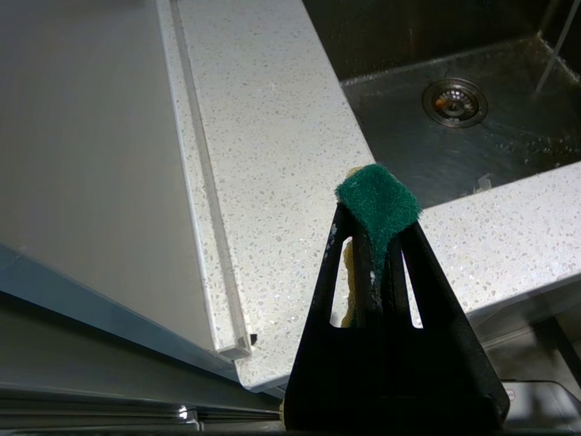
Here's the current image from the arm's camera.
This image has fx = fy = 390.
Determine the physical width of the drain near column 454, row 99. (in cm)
12.0 centimeters
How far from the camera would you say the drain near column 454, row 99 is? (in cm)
73.3 centimeters
